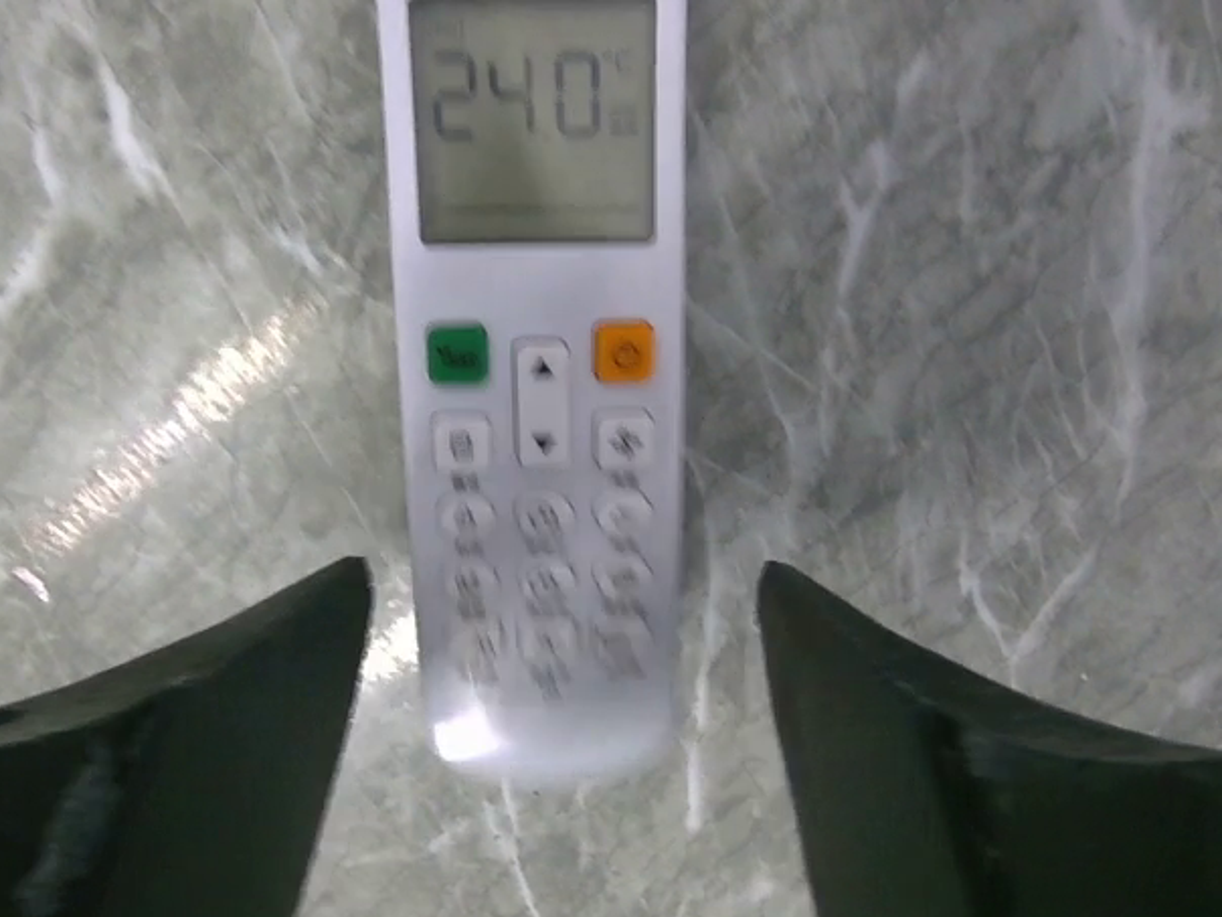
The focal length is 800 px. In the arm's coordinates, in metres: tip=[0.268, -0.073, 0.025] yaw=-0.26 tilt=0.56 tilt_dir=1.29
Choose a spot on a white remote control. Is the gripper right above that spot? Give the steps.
White remote control: pixel (537, 130)
Spot straight below the gripper: (561, 580)
Gap right in the picture: about -0.003 m
Gap up in the picture: about 0.077 m
Picture right, in the arm's axes = (cos(yaw), sin(yaw)) = (cos(-0.26), sin(-0.26)) = (0.966, -0.257)
Picture up, in the arm's axes = (-sin(yaw), cos(yaw)) = (0.257, 0.966)
Move = gap right * picture right + gap up * picture up = -0.003 * (0.966, -0.257) + 0.077 * (0.257, 0.966) = (0.017, 0.075) m
New position = tip + move = (0.268, -0.073) + (0.017, 0.075) = (0.285, 0.002) m
Length of the move = sqrt(0.017^2 + 0.075^2) = 0.077 m
Lined up (within 0.02 m)? 0.077 >= 0.02, so no
